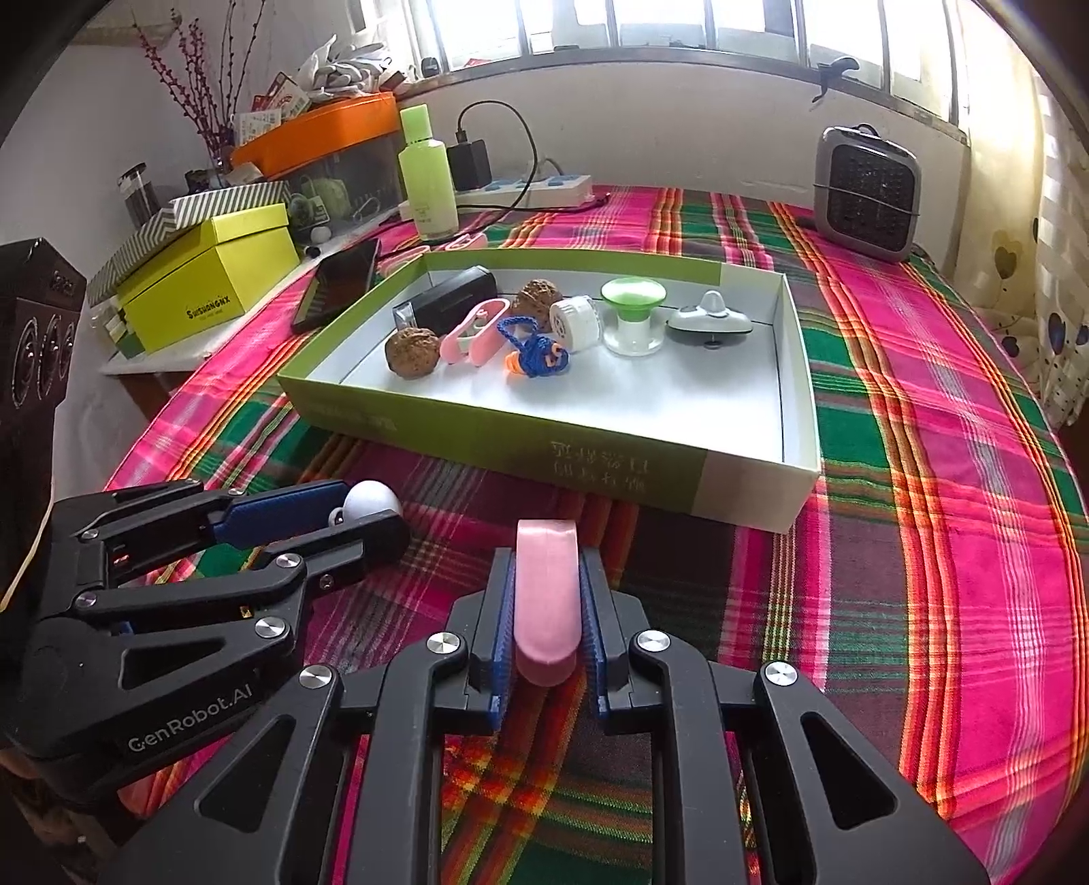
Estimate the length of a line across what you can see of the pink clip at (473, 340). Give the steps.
Physical size ≈ 4.7 cm
Endpoints: (452, 363), (510, 303)
Size in pixels = √((510 − 452)² + (363 − 303)²) = 83 px
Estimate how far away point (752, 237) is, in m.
0.32
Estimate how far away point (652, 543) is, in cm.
14.1
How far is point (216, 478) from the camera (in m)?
0.20
